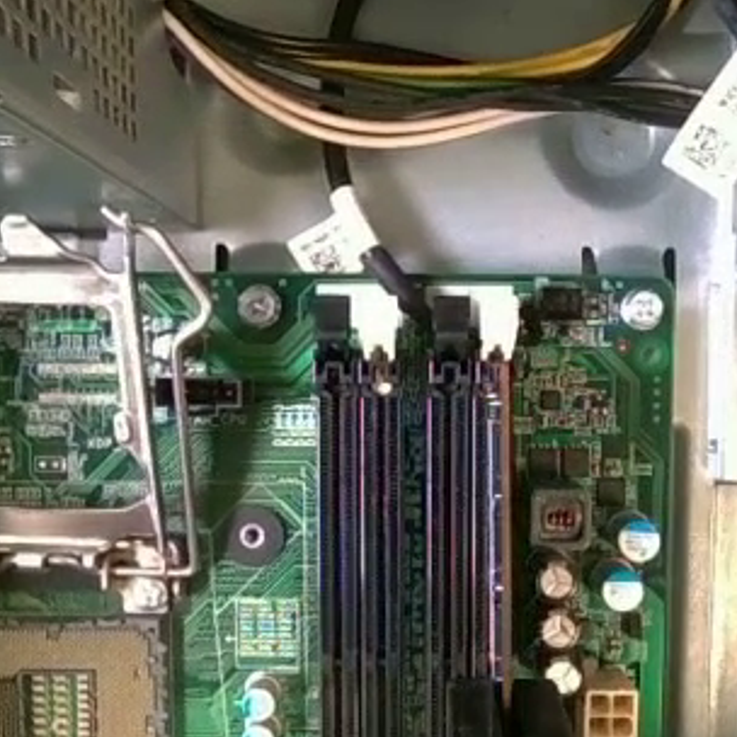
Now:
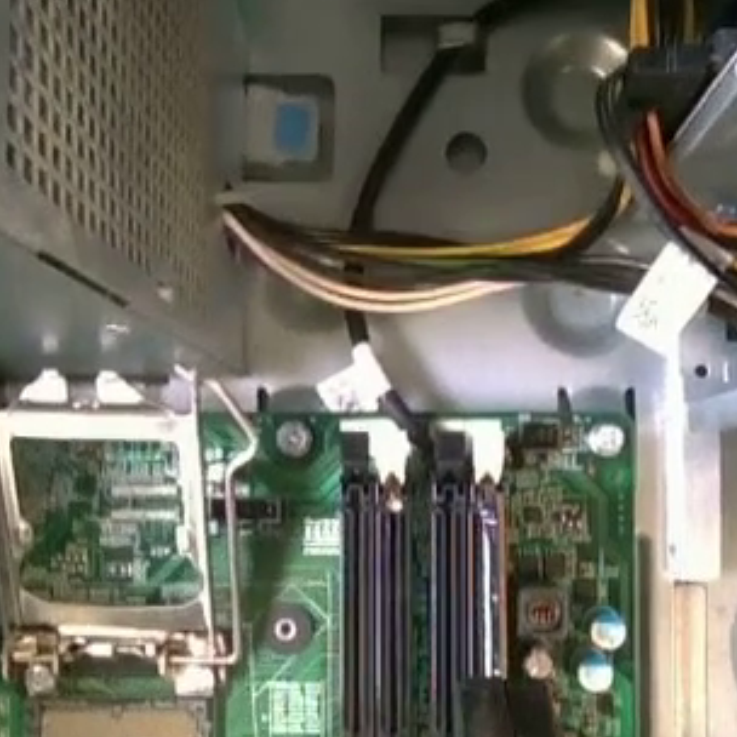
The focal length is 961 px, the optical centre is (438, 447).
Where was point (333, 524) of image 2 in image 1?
[308, 411]
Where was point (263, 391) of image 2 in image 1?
[222, 248]
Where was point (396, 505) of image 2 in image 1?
[384, 387]
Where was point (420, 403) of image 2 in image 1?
[415, 263]
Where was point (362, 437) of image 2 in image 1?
[342, 303]
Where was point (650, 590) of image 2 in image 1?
[687, 492]
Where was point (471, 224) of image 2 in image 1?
[479, 37]
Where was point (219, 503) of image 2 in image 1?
[166, 383]
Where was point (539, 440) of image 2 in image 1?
[560, 309]
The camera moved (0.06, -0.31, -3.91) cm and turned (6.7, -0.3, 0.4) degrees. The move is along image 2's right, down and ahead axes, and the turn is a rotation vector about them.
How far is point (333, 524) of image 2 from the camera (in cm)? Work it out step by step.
Match in image 1: (308, 411)
Lens distortion: small
With the camera's turn undone = (308, 411) rotated by (-6.7, 0.3, -0.4) degrees = (313, 524)
Parallax in x = 313 - 333 = -20 px
Pixels from centre = 313 - 438 = -125 px
Depth = (focal length * move right - pixels from centre * move ahead) / parallax = (961 * 0.06 - (-125) * (-3.91)) / (-20) = (57.66 - 488.75) / (-20) = -431.09 / (-20) = 21.6 cm
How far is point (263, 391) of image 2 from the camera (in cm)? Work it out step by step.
Match in image 1: (222, 248)
Lens distortion: small
With the camera's turn undone = (222, 248) rotated by (-6.7, 0.3, -0.4) degrees = (230, 365)
Parallax in x = 230 - 263 = -33 px
Pixels from centre = 230 - 438 = -208 px
Depth = (focal length * move right - pixels from centre * move ahead) / parallax = (961 * 0.06 - (-208) * (-3.91)) / (-33) = (57.66 - 813.28) / (-33) = -755.62 / (-33) = 22.9 cm
